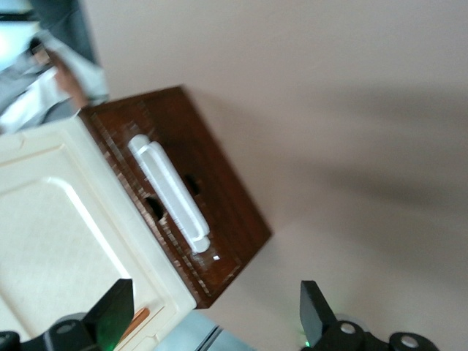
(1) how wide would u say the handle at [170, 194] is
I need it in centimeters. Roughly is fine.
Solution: 4
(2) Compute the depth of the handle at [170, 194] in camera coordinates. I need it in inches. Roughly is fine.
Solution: 17
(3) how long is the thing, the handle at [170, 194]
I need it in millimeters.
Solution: 212
